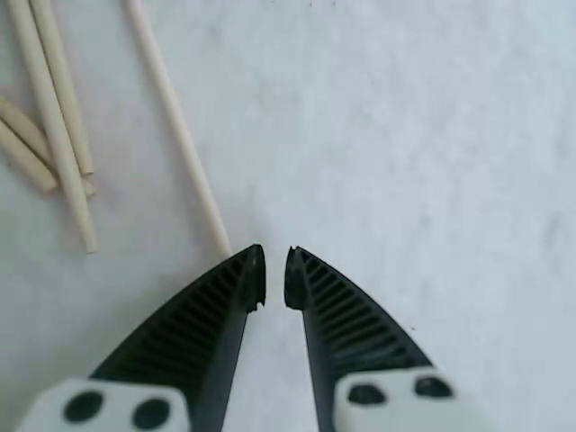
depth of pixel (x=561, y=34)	19.1 centimeters
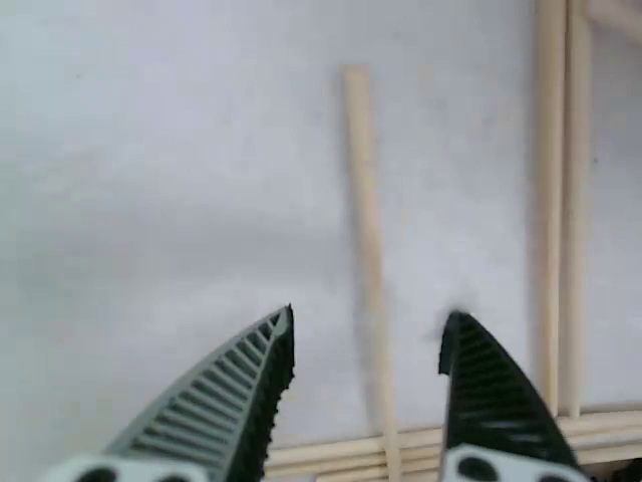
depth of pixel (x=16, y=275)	14.0 centimeters
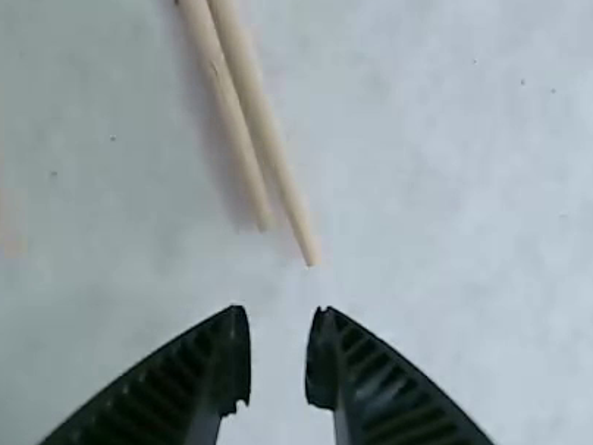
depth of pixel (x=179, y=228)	16.0 centimeters
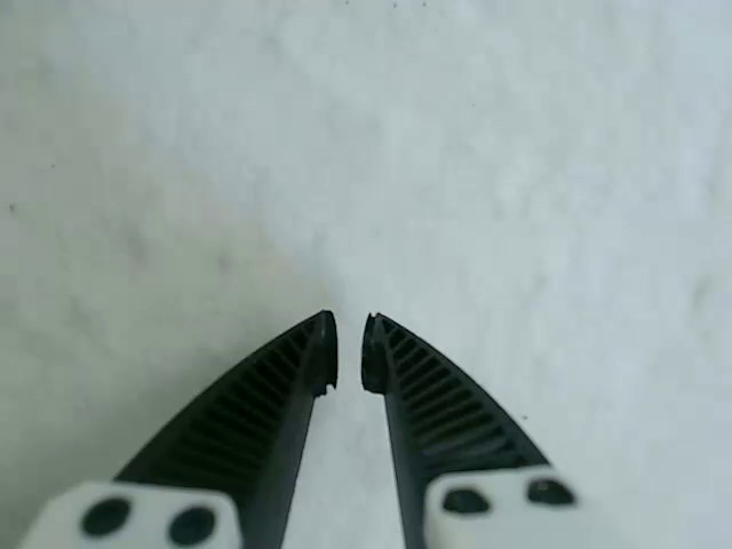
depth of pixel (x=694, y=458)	19.0 centimeters
